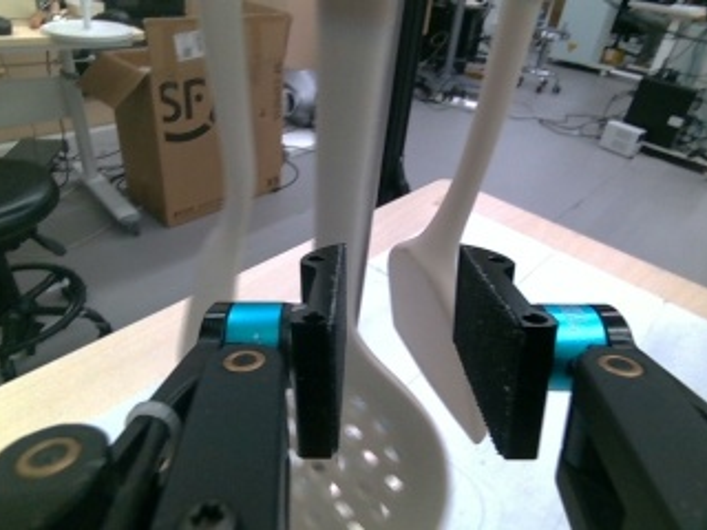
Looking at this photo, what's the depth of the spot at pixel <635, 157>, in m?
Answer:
2.76 m
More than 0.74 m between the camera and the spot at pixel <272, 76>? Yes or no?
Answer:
yes
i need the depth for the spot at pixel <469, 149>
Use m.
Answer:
0.19 m
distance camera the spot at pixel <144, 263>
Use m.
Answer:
1.52 m
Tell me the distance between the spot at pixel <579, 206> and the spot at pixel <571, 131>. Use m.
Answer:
1.13 m
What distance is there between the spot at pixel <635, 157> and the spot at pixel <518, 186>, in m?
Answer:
1.00 m
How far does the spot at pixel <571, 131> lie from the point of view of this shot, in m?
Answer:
3.06 m
